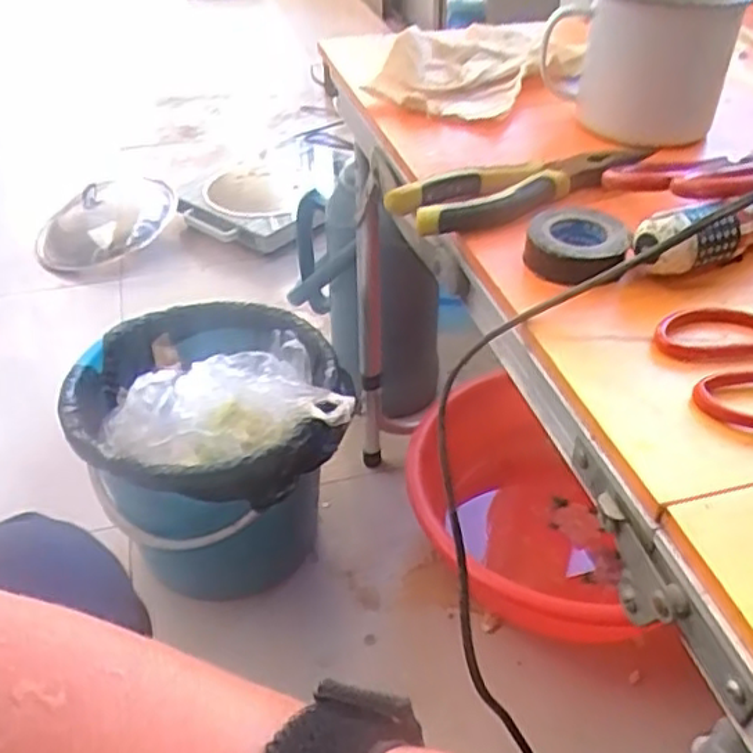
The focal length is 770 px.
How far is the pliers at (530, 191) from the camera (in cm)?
46.7
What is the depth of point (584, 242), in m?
0.40
